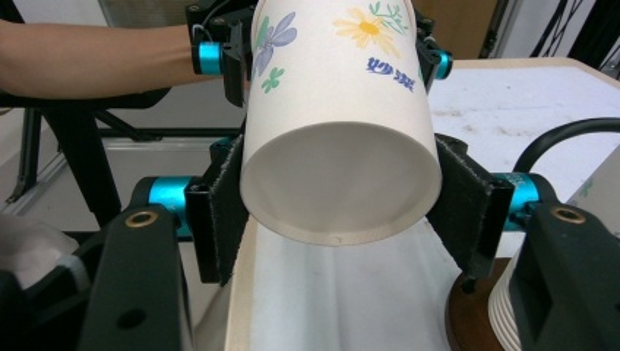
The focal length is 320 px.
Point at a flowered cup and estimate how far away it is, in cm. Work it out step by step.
Position in the image: (341, 174)
Opposite edges: (247, 122), (430, 122)
Size in pixels = 430 - 247 = 183 px
Actual size ≈ 4.6 cm
Depth = focal length × actual size / size in pixels = 320 × 4.6 / 183 = 8.0 cm
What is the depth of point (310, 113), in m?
0.068
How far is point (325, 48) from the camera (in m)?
0.075
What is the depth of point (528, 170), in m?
0.139
